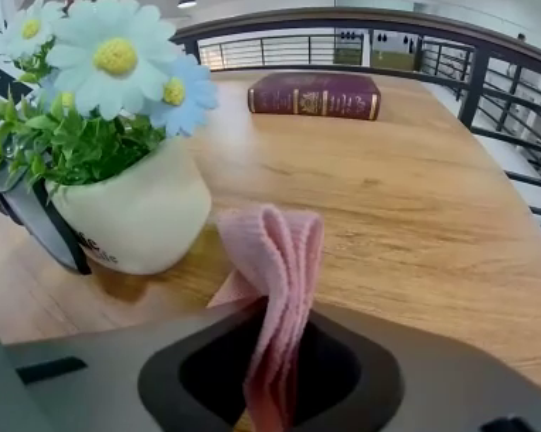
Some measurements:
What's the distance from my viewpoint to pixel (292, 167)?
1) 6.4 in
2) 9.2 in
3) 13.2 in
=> 2) 9.2 in
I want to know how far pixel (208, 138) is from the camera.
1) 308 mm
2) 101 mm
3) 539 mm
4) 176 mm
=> 1) 308 mm
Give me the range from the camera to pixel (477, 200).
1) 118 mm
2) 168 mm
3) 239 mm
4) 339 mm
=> 2) 168 mm
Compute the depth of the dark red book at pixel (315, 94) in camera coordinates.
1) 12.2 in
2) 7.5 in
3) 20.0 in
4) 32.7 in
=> 1) 12.2 in
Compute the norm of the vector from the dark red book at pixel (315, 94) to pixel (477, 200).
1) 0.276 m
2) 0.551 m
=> 1) 0.276 m
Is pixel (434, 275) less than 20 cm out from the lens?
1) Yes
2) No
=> 1) Yes
